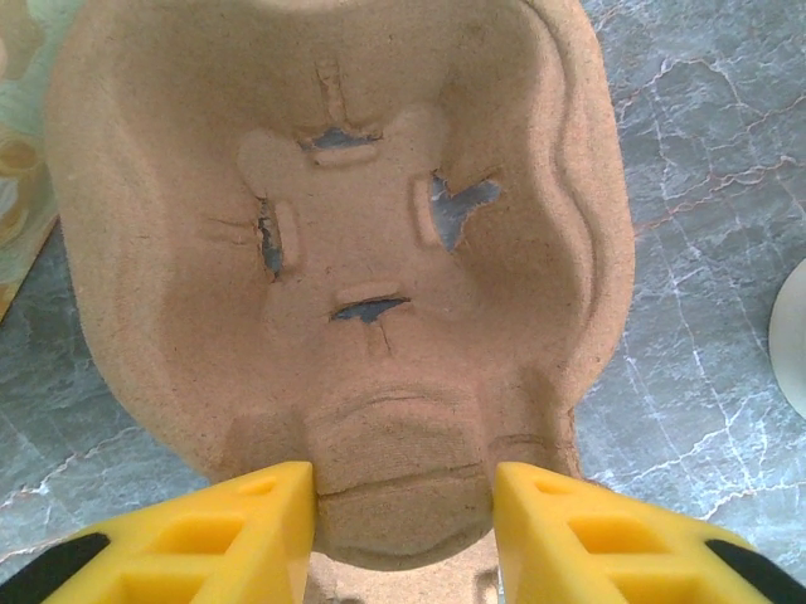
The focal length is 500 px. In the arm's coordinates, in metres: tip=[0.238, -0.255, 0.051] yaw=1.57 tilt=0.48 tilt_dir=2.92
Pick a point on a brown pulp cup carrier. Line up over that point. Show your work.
Brown pulp cup carrier: pixel (253, 154)
Where the gripper would land: (403, 486)
Offset right in the image ≈ -0.031 m
Offset up in the image ≈ 0.072 m
Image right, in the arm's axes = (cos(yaw), sin(yaw)) = (cos(1.57), sin(1.57)) = (0.001, 1.000)
Image up, in the arm's axes = (-sin(yaw), cos(yaw)) = (-1.000, 0.001)
Move = offset right × image right + offset up × image up = -0.031 × (0.001, 1.000) + 0.072 × (-1.000, 0.001) = (-0.072, -0.031) m
New position = tip + move = (0.238, -0.255) + (-0.072, -0.031) = (0.166, -0.286) m
Distance to move = √((-0.072)² + (-0.031)²) = 0.078 m
Lined up before the move (within 0.02 m)? 0.078 ≥ 0.02, so no
